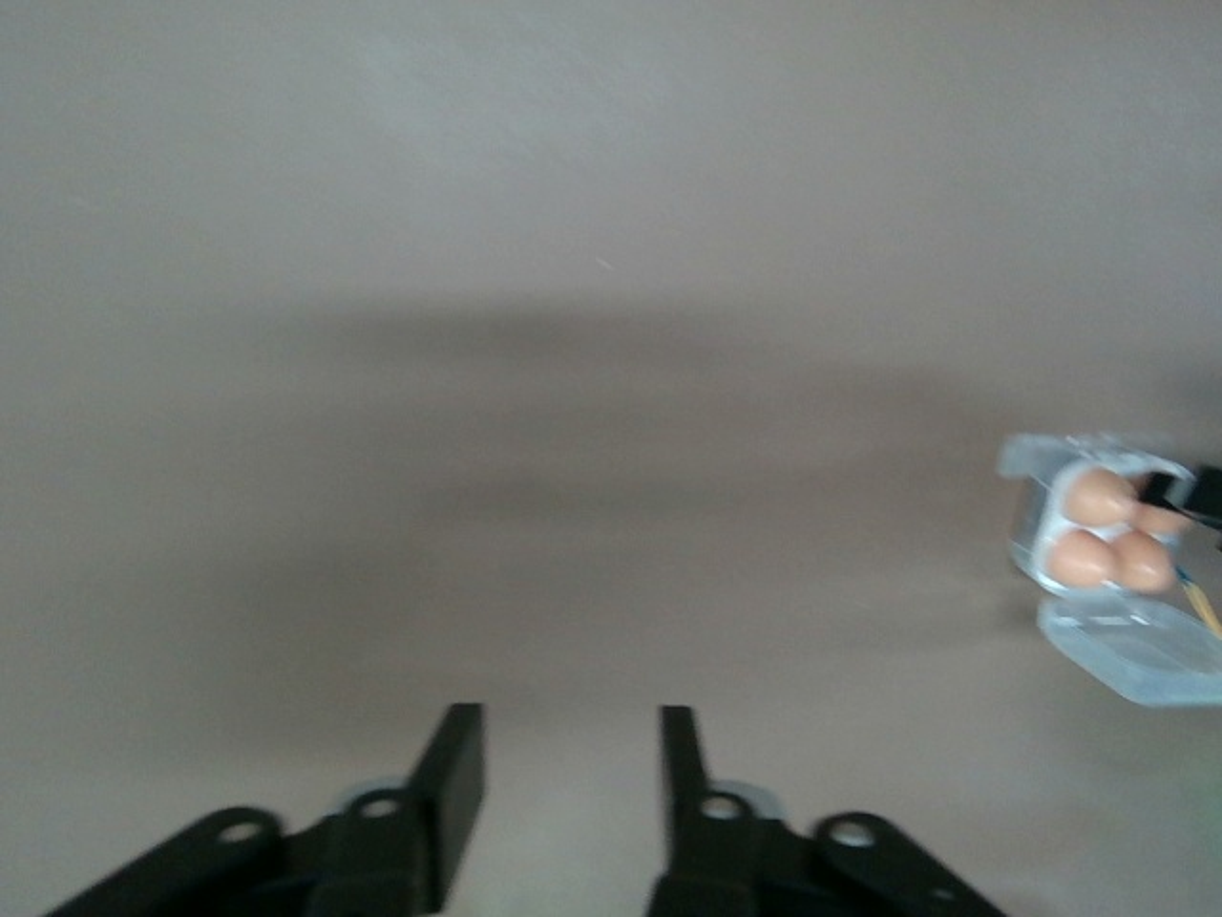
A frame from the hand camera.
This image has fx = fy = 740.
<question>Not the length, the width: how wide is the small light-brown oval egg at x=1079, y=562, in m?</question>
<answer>A grasp on the small light-brown oval egg at x=1079, y=562 requires a jaw opening of about 0.041 meters.</answer>
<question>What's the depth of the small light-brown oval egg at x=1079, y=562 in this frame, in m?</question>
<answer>From where the picture was taken, the small light-brown oval egg at x=1079, y=562 is about 0.496 meters away.</answer>
